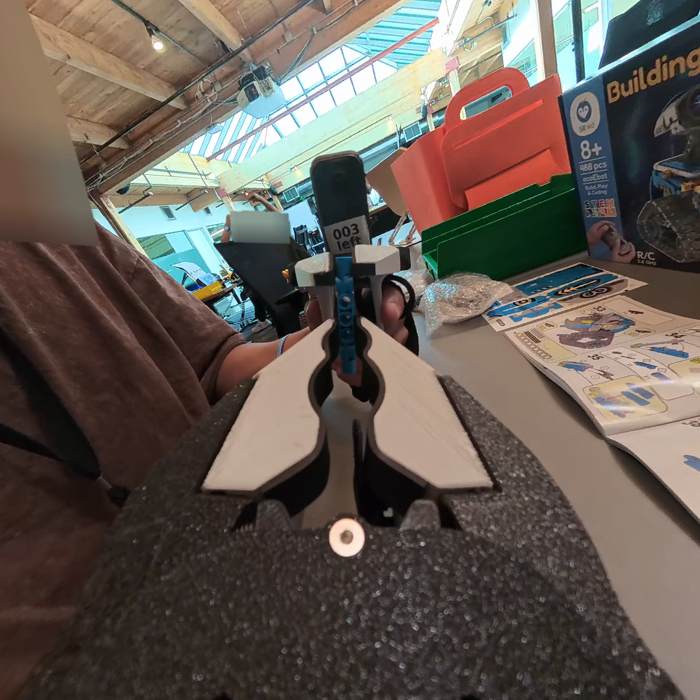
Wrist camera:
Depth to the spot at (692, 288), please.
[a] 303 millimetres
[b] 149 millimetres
[a]
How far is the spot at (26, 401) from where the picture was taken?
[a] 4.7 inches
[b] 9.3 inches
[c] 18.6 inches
[b]
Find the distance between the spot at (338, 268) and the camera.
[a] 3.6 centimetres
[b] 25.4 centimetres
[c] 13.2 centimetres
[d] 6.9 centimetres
[c]
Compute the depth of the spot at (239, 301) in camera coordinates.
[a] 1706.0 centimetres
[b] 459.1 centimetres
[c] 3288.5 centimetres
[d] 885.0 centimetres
[b]
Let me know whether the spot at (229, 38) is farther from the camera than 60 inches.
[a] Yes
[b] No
[a]
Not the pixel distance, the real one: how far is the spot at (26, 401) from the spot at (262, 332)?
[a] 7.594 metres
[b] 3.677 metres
[b]
